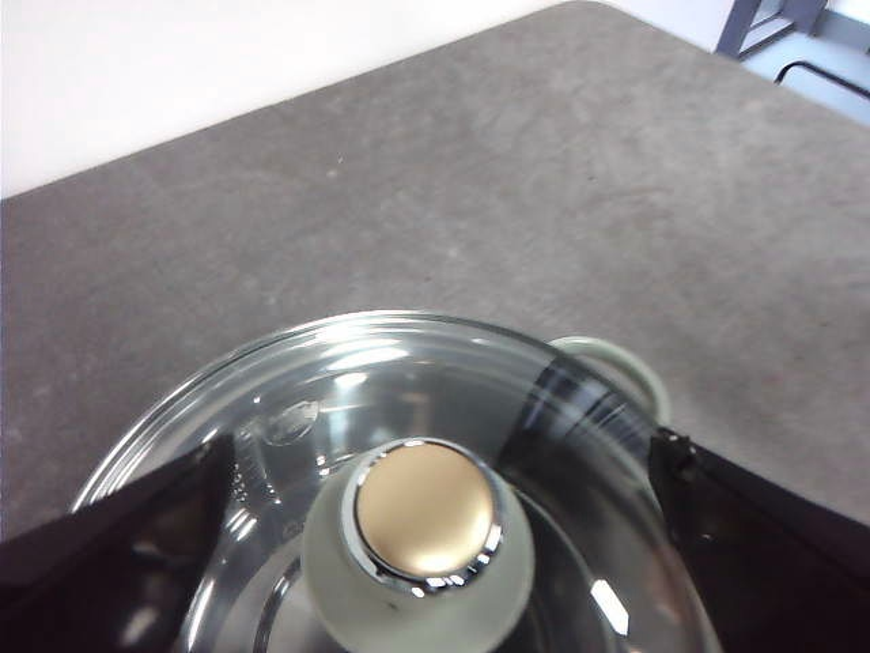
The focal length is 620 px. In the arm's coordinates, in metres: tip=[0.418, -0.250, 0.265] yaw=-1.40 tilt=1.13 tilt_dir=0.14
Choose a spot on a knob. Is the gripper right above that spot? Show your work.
Knob: pixel (423, 509)
Where the gripper would land: (433, 553)
Error right in the picture ≈ -0.003 m
Error up in the picture ≈ 0.013 m
Picture right, in the arm's axes = (cos(yaw), sin(yaw)) = (cos(-1.40), sin(-1.40)) = (0.170, -0.985)
Picture up, in the arm's axes = (-sin(yaw), cos(yaw)) = (0.985, 0.170)
Move = error right · picture right + error up · picture up = -0.003 · (0.170, -0.985) + 0.013 · (0.985, 0.170) = (0.012, 0.005) m
Goal = tip + move = (0.418, -0.250) + (0.012, 0.005) = (0.430, -0.245) m
Distance to move = √(0.012² + 0.005²) = 0.013 m
Lined up (within 0.02 m)? 0.013 < 0.02, so yes
